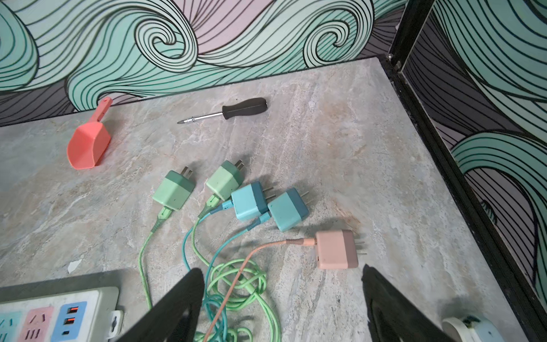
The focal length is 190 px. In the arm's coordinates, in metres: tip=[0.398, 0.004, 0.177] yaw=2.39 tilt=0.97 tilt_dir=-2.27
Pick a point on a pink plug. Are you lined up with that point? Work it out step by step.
Pink plug: at (336, 250)
Where the gripper would land, going straight down: (291, 280)
Error right in the image ≈ 0.055 m
Error up in the image ≈ 0.029 m
Image right, in the arm's axes = (cos(yaw), sin(yaw)) = (cos(2.39), sin(2.39)) = (-0.731, 0.683)
Image up, in the arm's axes = (-sin(yaw), cos(yaw)) = (-0.683, -0.731)
Move = error right × image right + error up × image up = 0.055 × (-0.731, 0.683) + 0.029 × (-0.683, -0.731) = (-0.060, 0.016) m
Goal = tip + move = (0.398, 0.004) + (-0.060, 0.016) = (0.338, 0.020) m
Distance to move = √((-0.060)² + 0.016²) = 0.062 m
Lined up (within 0.02 m)? 0.062 ≥ 0.02, so no
